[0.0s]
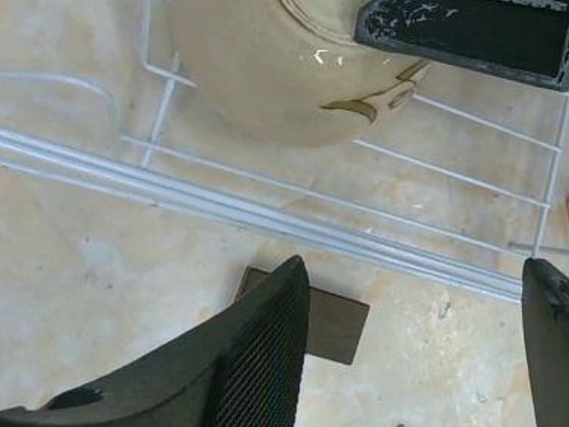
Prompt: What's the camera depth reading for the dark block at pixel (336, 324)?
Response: 30.8 centimeters

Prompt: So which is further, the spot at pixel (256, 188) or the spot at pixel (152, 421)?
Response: The spot at pixel (256, 188)

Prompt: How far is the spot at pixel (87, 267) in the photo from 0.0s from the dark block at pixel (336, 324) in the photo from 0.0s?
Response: 11.2 centimeters

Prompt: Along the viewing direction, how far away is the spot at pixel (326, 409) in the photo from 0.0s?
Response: 32.0 centimeters

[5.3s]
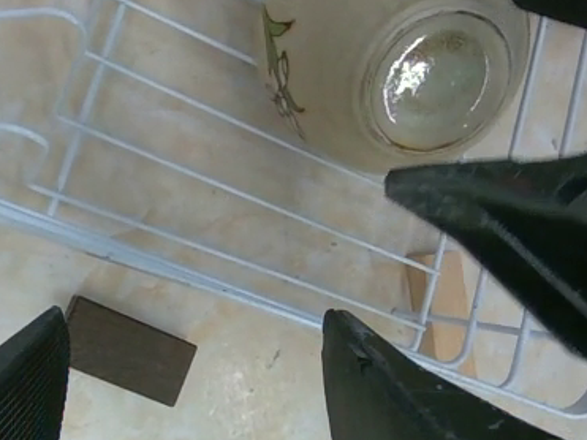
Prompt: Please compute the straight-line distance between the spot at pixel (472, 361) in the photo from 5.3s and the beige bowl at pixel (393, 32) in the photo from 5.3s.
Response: 20.5 centimeters

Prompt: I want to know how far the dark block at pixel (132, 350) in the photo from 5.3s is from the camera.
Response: 29.1 centimeters

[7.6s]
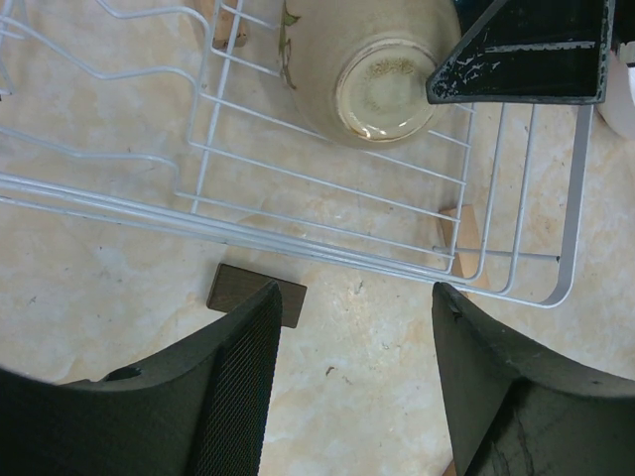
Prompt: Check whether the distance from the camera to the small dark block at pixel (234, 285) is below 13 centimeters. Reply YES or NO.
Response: NO

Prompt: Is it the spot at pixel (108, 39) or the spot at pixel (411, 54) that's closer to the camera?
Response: The spot at pixel (411, 54)

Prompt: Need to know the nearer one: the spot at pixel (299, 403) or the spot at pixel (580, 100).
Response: The spot at pixel (580, 100)

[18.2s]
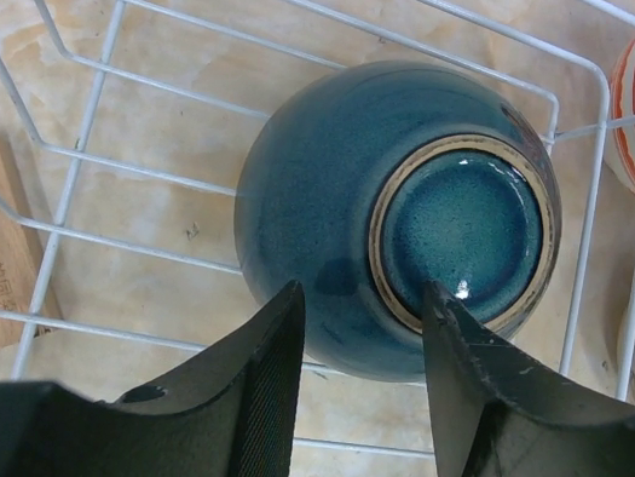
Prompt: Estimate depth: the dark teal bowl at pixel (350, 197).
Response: 14.5 centimeters

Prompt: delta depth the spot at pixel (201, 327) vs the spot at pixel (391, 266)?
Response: 8.1 centimeters

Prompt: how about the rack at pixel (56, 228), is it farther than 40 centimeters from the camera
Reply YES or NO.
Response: NO

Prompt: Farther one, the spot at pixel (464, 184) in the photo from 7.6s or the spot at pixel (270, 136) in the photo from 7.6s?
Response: The spot at pixel (464, 184) in the photo from 7.6s

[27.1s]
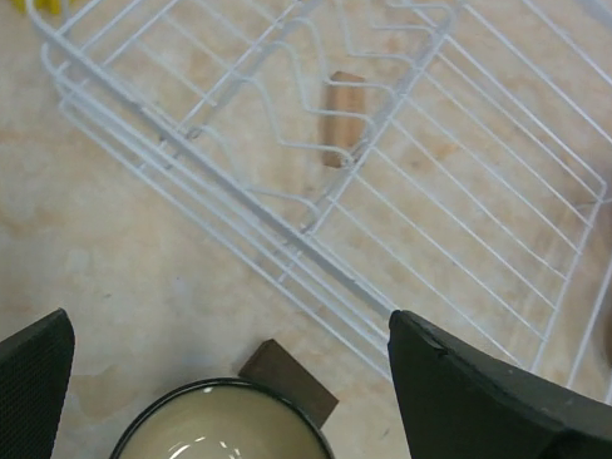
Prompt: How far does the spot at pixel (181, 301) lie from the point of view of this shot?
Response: 33.3 centimeters

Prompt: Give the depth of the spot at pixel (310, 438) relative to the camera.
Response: 27.9 centimeters

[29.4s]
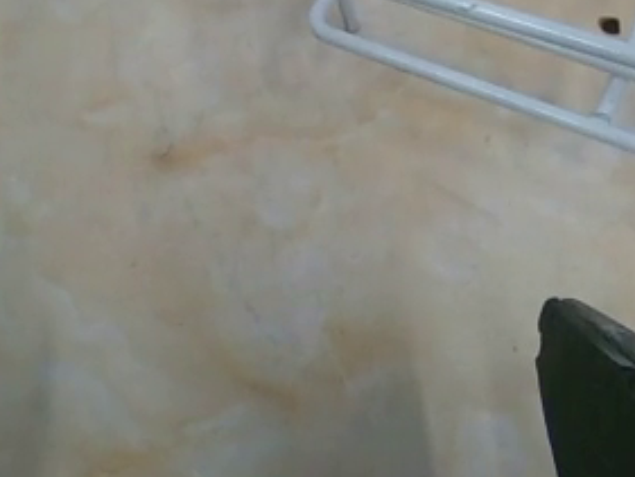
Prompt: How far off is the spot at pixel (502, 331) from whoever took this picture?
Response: 19.9 centimeters

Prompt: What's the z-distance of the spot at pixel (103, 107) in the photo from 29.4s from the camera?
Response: 22.7 centimeters

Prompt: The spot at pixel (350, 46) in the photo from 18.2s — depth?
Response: 24.2 centimeters

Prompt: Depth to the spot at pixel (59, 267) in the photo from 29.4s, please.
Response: 21.1 centimeters

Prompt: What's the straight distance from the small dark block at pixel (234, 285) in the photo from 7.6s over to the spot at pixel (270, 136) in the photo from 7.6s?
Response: 10.6 centimeters

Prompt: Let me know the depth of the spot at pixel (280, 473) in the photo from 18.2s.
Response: 10.1 centimeters

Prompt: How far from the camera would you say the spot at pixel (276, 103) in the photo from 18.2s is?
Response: 23.3 centimeters

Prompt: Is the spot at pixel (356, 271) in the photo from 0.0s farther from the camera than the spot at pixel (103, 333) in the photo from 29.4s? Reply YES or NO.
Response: YES

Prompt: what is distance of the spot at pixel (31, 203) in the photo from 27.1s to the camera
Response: 30.9 centimeters

